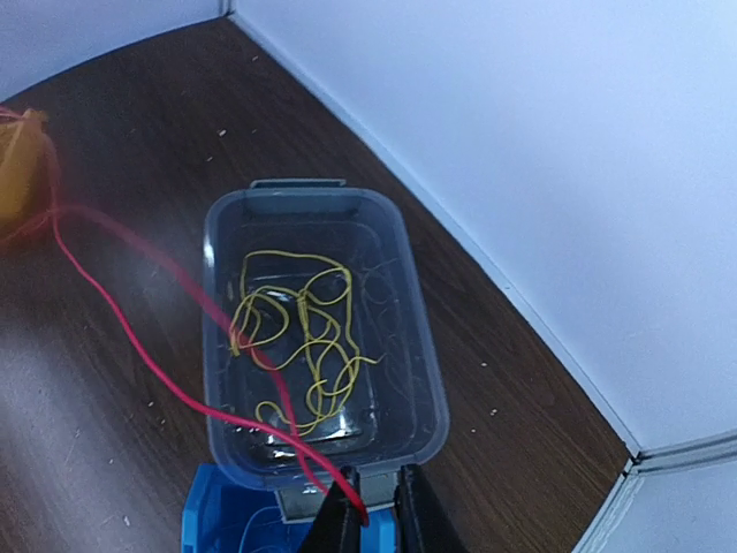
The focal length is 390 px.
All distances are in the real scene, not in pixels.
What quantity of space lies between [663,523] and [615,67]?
0.538m

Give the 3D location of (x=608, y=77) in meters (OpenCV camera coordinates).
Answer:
(0.225, -0.188, 0.295)

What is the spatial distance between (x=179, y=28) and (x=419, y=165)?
582mm

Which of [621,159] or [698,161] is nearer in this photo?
[698,161]

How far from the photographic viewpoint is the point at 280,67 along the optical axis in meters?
0.618

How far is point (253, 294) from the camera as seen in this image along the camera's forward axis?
40.2cm

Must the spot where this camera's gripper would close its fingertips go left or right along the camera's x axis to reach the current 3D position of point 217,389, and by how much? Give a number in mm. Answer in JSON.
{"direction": "left", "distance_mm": 108}

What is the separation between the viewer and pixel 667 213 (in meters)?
0.314

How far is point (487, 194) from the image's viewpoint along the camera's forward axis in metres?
0.487

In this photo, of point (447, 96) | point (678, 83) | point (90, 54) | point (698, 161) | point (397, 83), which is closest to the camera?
point (678, 83)

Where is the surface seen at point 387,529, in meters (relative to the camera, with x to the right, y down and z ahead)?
(0.010, 0.185, 0.242)

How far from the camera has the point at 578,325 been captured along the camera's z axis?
472 millimetres

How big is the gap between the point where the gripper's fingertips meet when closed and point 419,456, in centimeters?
18.3

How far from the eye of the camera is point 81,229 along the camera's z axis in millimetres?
391

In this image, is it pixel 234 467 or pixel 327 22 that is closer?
pixel 234 467

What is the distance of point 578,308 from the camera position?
461 mm

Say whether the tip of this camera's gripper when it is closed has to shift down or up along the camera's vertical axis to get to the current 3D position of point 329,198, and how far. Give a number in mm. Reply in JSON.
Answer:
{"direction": "up", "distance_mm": 123}

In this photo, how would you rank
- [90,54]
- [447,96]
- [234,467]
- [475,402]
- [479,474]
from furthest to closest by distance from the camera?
[90,54]
[447,96]
[475,402]
[479,474]
[234,467]

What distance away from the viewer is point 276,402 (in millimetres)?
366

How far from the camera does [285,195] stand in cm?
33.1

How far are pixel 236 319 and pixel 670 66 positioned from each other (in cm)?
48.7

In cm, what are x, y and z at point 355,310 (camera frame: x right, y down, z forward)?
(-2.1, 4.0, 43.4)

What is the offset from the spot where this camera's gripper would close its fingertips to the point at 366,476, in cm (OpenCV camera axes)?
(-0.7, 8.5, 15.3)

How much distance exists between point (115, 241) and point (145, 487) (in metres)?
0.282

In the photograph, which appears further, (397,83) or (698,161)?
(397,83)

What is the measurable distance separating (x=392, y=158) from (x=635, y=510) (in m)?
0.640
